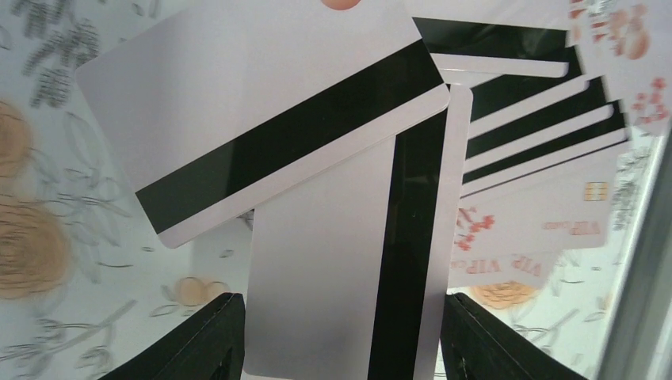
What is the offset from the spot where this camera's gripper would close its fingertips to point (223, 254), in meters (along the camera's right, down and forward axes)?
(-0.047, -0.008, 0.041)

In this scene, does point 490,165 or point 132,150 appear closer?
point 132,150

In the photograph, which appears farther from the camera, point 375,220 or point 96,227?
point 96,227

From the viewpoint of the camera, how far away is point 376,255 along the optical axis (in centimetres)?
8.8

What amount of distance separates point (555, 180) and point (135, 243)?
177mm

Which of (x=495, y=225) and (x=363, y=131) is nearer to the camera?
(x=363, y=131)

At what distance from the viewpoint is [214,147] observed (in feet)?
0.279

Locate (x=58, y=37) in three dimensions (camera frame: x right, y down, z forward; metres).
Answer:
(-0.094, -0.051, 0.114)

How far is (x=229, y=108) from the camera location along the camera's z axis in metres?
0.084

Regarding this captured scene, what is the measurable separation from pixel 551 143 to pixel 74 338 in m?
0.210

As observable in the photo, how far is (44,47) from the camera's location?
114 mm

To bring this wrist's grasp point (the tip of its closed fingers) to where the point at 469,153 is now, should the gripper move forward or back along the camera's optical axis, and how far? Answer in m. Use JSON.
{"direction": "forward", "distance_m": 0.044}

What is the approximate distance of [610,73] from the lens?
0.145m

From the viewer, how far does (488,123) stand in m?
0.138

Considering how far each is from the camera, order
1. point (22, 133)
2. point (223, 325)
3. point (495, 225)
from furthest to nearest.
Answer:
point (495, 225)
point (22, 133)
point (223, 325)

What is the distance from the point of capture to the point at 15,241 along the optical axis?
0.124 meters

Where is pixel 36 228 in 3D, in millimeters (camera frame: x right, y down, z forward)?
(-110, 14, 124)

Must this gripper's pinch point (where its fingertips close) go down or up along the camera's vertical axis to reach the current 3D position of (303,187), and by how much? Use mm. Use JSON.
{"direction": "up", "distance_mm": 35}

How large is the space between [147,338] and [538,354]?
0.463ft

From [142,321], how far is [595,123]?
20.6 cm

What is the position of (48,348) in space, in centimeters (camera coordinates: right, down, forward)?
(-11.3, 6.3, 13.3)

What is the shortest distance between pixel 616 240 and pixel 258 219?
17.4cm

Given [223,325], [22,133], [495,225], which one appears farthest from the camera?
[495,225]

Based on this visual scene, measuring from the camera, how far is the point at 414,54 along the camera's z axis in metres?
0.083

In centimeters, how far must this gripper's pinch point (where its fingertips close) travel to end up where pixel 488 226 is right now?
8.6

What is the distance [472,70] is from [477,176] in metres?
0.043

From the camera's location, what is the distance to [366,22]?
8.2 cm
